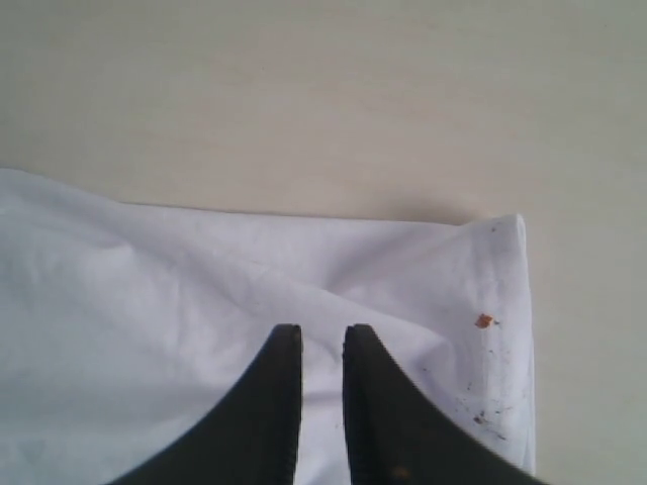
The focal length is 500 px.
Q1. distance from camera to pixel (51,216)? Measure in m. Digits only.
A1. 0.277

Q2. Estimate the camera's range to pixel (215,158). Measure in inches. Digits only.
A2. 11.3

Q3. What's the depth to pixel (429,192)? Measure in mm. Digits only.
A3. 268

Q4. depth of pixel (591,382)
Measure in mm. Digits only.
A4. 239

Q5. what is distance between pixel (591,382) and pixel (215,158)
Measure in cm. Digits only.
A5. 22.5

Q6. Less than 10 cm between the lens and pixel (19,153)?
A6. no

